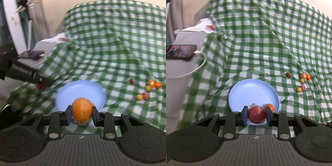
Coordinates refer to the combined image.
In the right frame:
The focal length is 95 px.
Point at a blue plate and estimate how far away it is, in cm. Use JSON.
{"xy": [250, 92], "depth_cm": 38.9}
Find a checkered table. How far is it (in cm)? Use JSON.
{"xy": [273, 44], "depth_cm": 54.2}
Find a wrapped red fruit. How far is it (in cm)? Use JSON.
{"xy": [256, 114], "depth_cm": 12.5}
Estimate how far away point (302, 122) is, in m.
0.08
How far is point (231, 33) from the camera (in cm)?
52.6
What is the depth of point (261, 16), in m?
0.48
